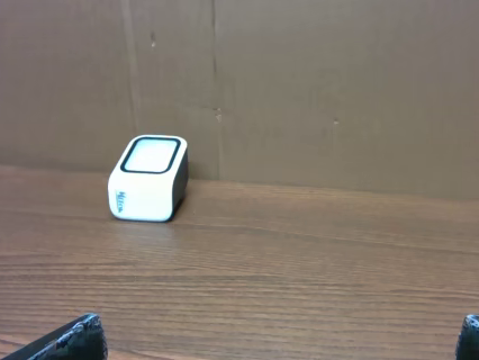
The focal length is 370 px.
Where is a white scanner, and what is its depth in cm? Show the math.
Position in the image: (148, 178)
Opposite edges: (110, 175), (186, 180)
Apparent size = sqrt((186 - 110)^2 + (180 - 175)^2) = 76 px
Actual size: about 10.3 cm
Depth = focal length * actual size / apparent size = 370 * 10.3 / 76 = 50.1 cm
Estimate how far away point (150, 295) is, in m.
0.372
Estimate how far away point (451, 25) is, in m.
0.511
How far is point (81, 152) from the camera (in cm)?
66.5
